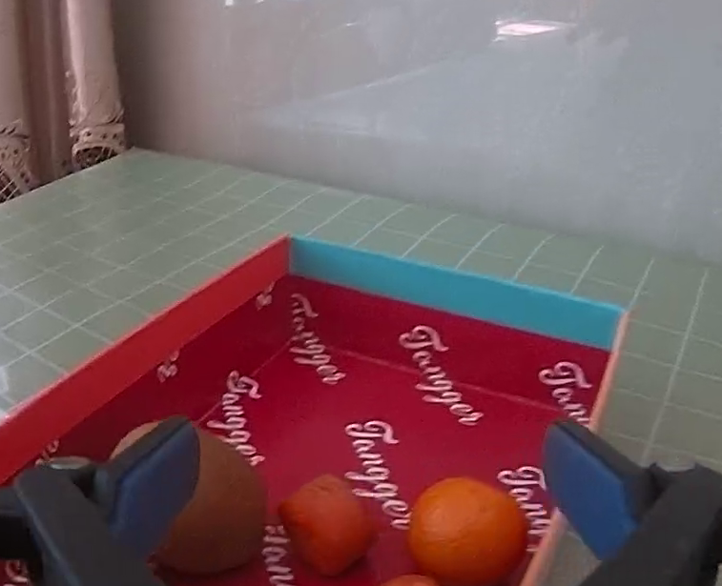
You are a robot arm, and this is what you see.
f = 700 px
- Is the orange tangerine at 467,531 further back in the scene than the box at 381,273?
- no
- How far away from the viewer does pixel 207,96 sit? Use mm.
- around 664 mm
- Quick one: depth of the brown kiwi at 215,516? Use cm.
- around 20.2 cm
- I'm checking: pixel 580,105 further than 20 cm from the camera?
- yes
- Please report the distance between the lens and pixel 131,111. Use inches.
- around 28.8 in
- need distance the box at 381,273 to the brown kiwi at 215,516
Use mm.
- around 153 mm
